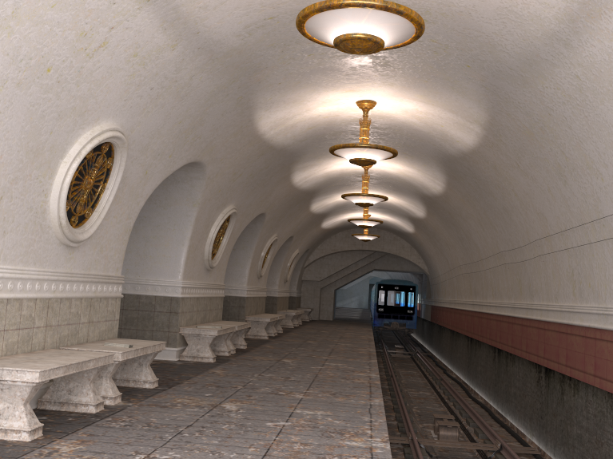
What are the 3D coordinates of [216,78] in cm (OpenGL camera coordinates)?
(-99, 166, -778)

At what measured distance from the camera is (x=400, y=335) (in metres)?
40.5

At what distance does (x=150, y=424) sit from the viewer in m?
5.92

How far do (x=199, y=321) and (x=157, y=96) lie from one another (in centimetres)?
602

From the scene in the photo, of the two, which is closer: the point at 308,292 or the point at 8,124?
the point at 8,124

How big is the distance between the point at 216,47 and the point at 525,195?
5.38m

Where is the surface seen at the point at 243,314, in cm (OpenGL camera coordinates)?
(-151, -202, -1695)

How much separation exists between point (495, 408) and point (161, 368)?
7943 millimetres

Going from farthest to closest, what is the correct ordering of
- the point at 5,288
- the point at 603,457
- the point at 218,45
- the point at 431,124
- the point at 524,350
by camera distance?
the point at 524,350 → the point at 431,124 → the point at 603,457 → the point at 218,45 → the point at 5,288

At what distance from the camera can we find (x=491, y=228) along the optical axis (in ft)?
44.8

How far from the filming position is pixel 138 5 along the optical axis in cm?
558

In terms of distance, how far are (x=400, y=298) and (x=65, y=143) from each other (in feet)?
100.0

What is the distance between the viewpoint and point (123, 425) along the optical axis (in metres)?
5.79

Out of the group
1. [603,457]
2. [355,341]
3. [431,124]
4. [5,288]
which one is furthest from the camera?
[355,341]

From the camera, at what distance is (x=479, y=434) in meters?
11.6

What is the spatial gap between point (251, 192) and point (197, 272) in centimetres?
208

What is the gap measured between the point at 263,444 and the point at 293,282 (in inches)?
927

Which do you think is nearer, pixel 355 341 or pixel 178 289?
pixel 178 289

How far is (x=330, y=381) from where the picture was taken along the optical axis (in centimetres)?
950

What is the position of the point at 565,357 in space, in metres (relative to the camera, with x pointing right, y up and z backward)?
(3.49, -1.72, -9.52)

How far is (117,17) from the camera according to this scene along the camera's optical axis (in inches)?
218

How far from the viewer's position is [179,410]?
664 centimetres
